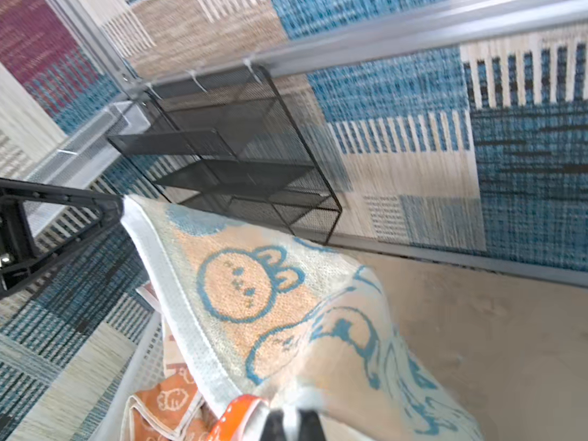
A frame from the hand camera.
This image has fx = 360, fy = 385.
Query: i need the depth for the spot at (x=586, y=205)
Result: 19 in
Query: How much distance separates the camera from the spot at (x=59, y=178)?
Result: 24 in
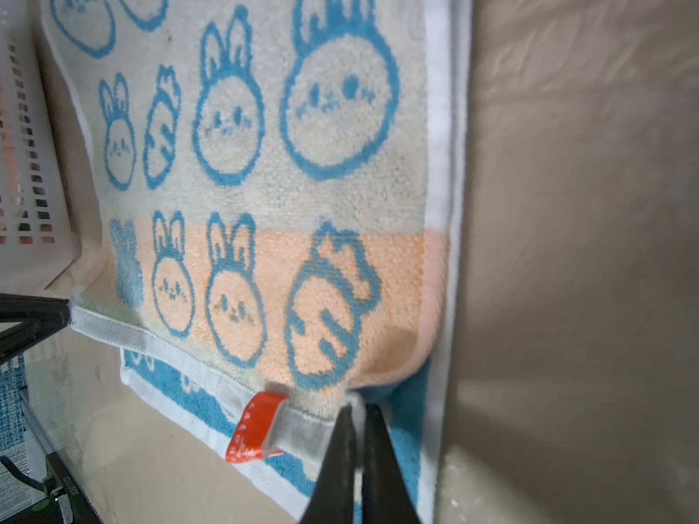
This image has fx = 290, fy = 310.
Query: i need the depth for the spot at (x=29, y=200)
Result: 10 in
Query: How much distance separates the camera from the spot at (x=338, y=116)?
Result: 4 in
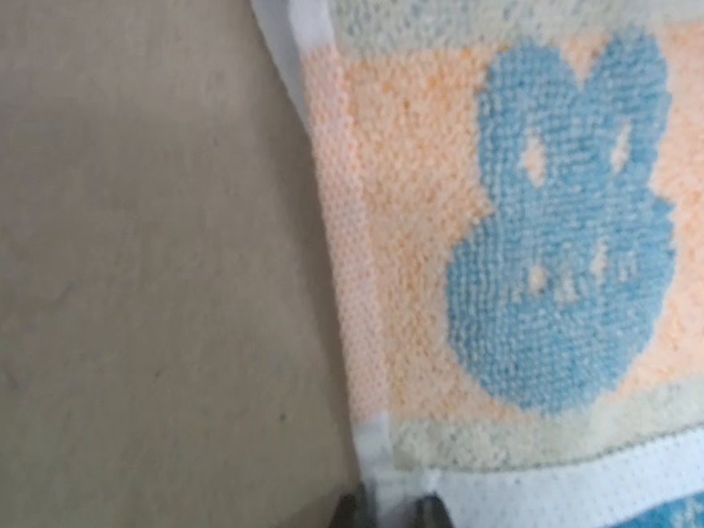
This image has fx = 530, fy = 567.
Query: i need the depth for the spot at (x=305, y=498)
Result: 4 in
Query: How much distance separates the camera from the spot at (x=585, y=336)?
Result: 3 in
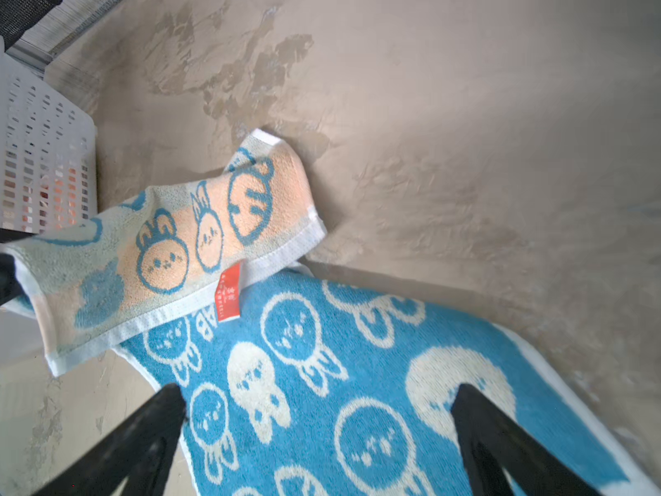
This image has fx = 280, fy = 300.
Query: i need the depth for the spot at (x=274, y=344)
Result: 8 in
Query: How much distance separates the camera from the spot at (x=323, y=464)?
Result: 7 in
